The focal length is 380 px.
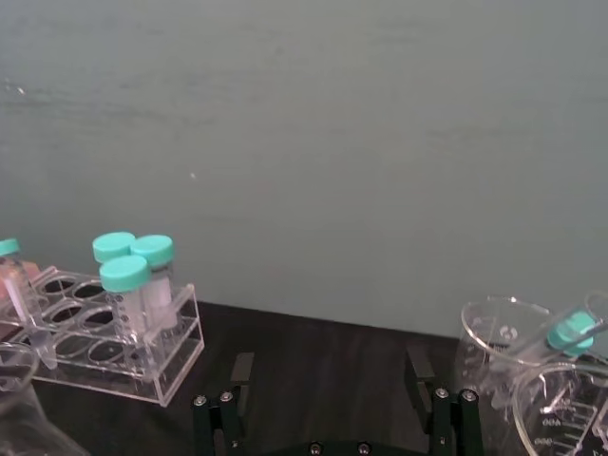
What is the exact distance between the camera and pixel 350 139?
0.438m

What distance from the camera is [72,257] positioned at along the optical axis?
26.28 inches

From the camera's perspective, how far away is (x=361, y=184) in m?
0.459

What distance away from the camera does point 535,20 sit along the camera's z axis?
0.337 meters

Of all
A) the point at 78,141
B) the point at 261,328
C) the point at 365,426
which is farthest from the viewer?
the point at 78,141

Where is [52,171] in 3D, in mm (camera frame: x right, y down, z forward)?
(-404, -92, 598)

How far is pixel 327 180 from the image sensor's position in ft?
1.546

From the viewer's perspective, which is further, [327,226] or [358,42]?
[327,226]

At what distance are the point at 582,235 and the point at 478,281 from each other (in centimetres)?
12.2

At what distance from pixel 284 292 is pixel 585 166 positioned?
40.1 cm

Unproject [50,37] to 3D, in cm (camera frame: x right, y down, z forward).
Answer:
(-33.9, -25.7, 49.8)

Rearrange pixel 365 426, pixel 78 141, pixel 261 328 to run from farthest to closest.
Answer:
pixel 78 141 → pixel 261 328 → pixel 365 426

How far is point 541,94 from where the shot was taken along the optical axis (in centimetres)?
36.2

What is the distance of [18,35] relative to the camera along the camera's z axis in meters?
0.509

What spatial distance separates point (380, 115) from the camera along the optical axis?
415 mm

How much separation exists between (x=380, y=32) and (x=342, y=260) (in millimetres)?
280

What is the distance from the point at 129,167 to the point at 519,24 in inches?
20.29

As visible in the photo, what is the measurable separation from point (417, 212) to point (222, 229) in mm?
278

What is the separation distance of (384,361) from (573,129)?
305mm

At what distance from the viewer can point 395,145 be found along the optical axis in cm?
42.4

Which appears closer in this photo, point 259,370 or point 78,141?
point 259,370

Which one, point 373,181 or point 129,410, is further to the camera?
point 373,181

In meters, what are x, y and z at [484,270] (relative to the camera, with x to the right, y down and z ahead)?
(0.224, 0.051, 0.459)
